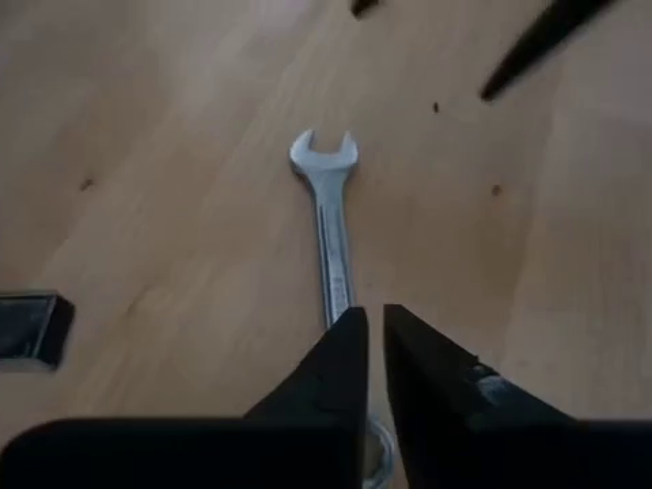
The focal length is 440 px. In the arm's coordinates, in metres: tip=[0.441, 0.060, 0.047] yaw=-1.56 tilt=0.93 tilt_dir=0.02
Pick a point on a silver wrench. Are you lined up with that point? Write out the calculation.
Silver wrench: pixel (329, 232)
Going straight down, the gripper lands at: (363, 379)
Error right in the image ~ -0.012 m
Error up in the image ~ 0.056 m
Image right, in the arm's axes = (cos(yaw), sin(yaw)) = (cos(-1.56), sin(-1.56)) = (0.011, -1.000)
Image up, in the arm's axes = (-sin(yaw), cos(yaw)) = (1.000, 0.011)
Move = error right * image right + error up * image up = -0.012 * (0.011, -1.000) + 0.056 * (1.000, 0.011) = (0.056, 0.013) m
New position = tip + move = (0.441, 0.060) + (0.056, 0.013) = (0.497, 0.073) m
Distance to move = sqrt(0.056**2 + 0.013**2) = 0.057 m
Lined up (within 0.02 m)? 0.057 >= 0.02, so no
